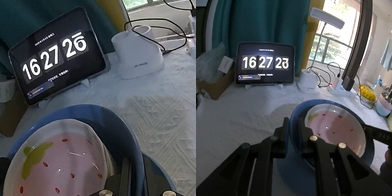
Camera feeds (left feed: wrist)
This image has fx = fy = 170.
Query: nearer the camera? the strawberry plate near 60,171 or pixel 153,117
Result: the strawberry plate near 60,171
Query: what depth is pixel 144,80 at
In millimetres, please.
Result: 318 millimetres
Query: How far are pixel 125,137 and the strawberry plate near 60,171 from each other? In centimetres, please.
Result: 8.6 centimetres
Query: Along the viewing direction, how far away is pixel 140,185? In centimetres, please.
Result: 8.6 centimetres
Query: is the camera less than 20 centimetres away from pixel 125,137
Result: yes
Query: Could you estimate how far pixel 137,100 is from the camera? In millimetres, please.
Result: 288 millimetres
